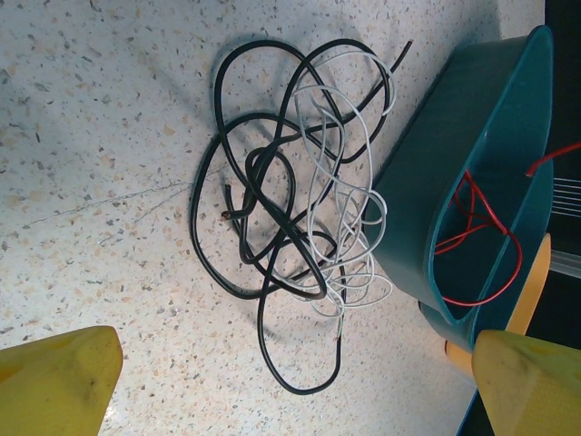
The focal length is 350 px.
Q1. The teal tray located at column 427, row 182 is how far from the camera?
A1. Around 24.3 cm.

Q2. The point at column 290, row 153 is how far from the camera?
A2. Around 21.2 cm.

Q3. The point at column 93, row 355 is how far from the camera?
A3. Around 8.2 cm.

Q4. The point at column 189, row 344 is how far from the camera?
A4. Around 19.3 cm.

Q5. The point at column 194, row 276 is how far from the camera?
A5. Around 18.5 cm.

Q6. The point at column 103, row 341 is how far from the camera?
A6. Around 8.6 cm.

